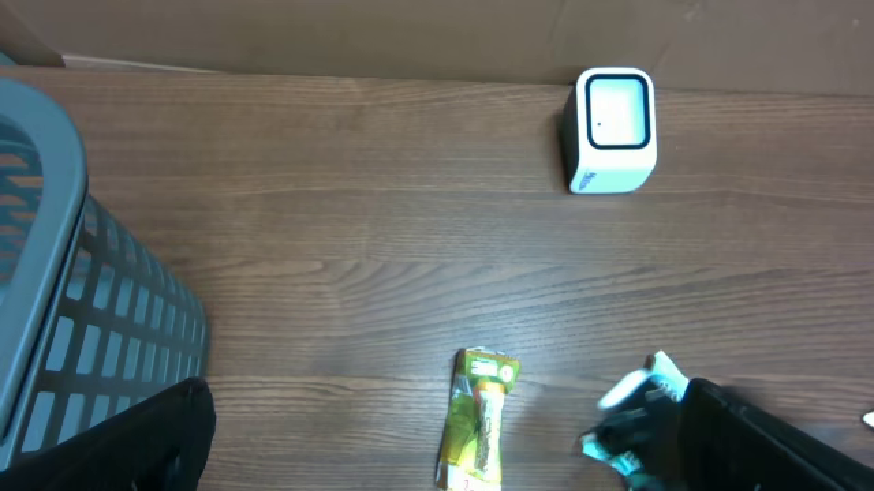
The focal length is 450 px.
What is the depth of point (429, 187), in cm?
52.6
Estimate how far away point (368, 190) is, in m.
0.521
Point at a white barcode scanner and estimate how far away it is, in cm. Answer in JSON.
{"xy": [608, 122], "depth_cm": 48.6}
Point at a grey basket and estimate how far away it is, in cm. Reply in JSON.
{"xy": [104, 332], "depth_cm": 25.9}
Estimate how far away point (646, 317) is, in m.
0.485
